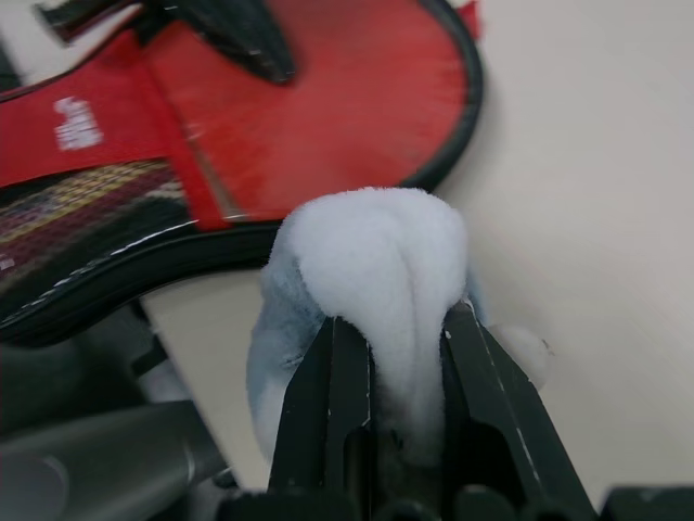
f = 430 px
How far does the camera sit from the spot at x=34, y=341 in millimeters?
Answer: The spot at x=34, y=341 sits about 173 mm away.
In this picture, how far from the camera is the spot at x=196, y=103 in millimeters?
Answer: It's roughly 189 mm from the lens.
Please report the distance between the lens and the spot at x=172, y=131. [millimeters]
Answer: Roughly 184 mm from the viewpoint.
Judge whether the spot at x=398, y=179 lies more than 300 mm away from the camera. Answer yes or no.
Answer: no
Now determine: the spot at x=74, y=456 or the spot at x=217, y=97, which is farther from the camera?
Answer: Probably the spot at x=74, y=456.
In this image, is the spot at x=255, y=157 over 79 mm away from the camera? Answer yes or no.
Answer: yes
